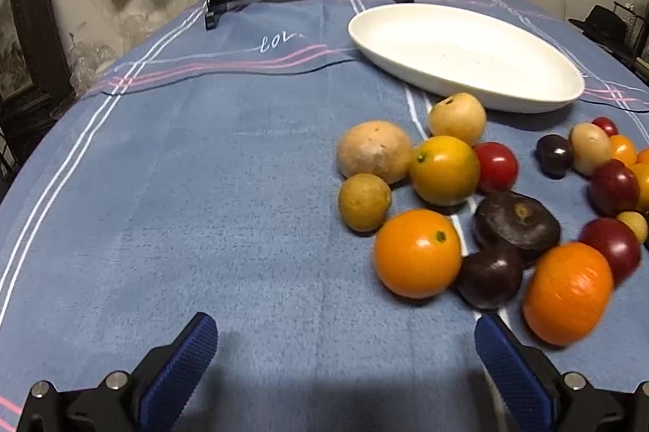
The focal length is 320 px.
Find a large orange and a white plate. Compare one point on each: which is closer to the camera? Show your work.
Large orange: pixel (417, 253), depth ≈ 11.6 cm
White plate: pixel (446, 51), depth ≈ 30.4 cm
Depths: 11.6 < 30.4
Closer to the camera: large orange
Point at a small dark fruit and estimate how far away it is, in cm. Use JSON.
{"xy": [489, 279], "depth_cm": 12.2}
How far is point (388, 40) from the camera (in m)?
0.310
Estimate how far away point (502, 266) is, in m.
0.122
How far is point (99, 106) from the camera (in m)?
0.249
